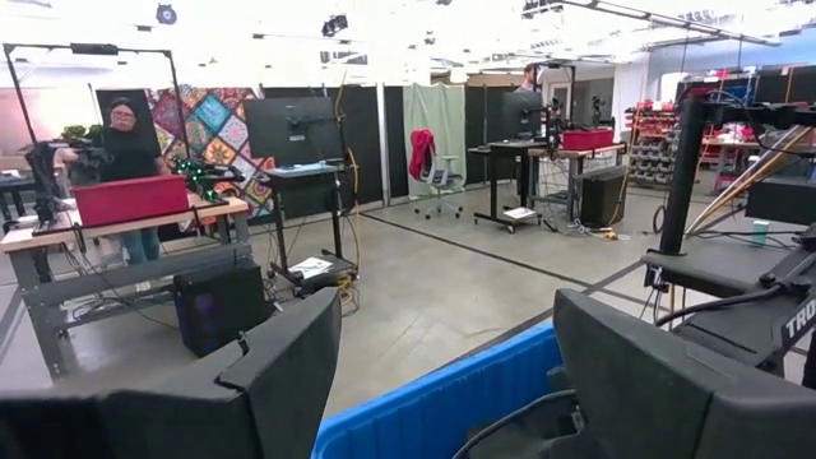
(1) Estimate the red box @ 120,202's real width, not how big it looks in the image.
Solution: Maybe 0.8 ft.
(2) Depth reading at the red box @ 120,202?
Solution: 7.5 ft.
